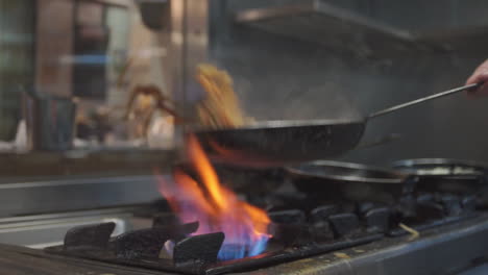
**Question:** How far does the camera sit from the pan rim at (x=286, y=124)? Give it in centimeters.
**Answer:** around 136.4 centimeters

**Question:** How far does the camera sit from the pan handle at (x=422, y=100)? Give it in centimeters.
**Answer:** around 127.0 centimeters

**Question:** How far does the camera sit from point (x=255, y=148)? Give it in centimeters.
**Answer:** around 129.4 centimeters

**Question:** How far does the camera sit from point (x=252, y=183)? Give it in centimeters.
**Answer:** around 162.0 centimeters

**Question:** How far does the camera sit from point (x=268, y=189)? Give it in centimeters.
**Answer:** around 166.9 centimeters

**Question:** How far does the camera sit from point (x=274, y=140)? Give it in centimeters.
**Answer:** around 127.4 centimeters

